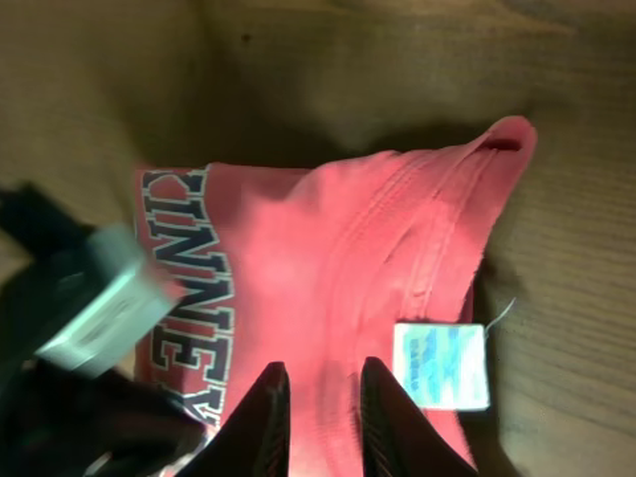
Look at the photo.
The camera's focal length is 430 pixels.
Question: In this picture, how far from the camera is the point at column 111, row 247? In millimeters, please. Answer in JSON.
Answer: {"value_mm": 148}

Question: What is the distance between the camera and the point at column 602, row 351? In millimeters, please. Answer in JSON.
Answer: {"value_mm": 191}

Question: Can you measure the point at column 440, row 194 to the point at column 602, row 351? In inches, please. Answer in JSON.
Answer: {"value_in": 4.4}

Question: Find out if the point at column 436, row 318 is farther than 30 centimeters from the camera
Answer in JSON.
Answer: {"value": false}

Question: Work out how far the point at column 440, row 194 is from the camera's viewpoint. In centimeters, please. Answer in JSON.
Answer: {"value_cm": 16.1}

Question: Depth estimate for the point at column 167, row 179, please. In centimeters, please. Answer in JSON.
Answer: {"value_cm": 20.6}

